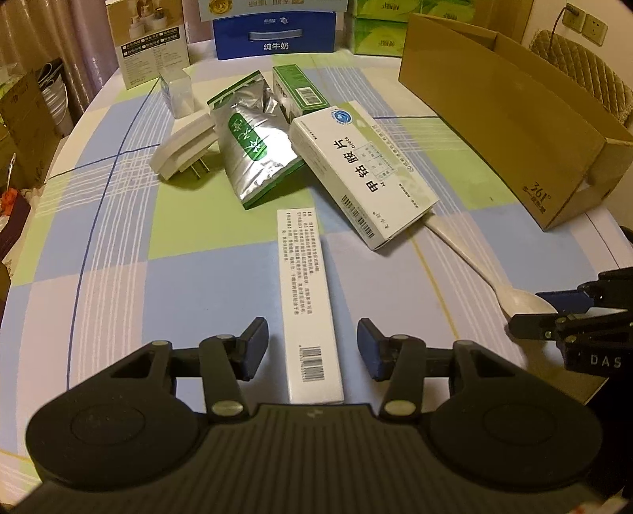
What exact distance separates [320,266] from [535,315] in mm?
149

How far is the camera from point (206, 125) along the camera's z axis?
0.240 m

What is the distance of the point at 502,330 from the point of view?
0.187 metres

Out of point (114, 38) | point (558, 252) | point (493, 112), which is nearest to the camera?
point (558, 252)

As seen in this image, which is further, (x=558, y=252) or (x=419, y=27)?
(x=419, y=27)

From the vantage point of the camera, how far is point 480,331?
18.7 cm

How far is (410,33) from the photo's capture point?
1.095 feet

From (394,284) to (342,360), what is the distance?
0.069m

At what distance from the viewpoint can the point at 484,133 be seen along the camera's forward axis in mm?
289

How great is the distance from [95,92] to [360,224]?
64.76 inches

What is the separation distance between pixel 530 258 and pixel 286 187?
24.3 centimetres

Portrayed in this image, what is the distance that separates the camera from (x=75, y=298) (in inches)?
7.36

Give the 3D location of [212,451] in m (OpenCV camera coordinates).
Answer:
(-0.020, 0.039, 0.046)

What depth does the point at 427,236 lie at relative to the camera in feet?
0.774

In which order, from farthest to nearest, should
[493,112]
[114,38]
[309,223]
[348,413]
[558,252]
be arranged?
1. [114,38]
2. [493,112]
3. [558,252]
4. [309,223]
5. [348,413]

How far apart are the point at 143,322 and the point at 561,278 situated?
0.367 m

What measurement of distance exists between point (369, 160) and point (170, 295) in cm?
18.3

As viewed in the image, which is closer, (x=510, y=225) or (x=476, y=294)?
(x=476, y=294)

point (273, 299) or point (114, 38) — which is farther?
point (114, 38)

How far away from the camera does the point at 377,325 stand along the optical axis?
19.0cm

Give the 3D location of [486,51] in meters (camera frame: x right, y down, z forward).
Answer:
(0.190, -0.222, 0.228)

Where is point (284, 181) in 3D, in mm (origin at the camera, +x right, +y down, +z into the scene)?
(-27, -65, 266)

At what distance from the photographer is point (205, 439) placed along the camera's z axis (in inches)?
1.94
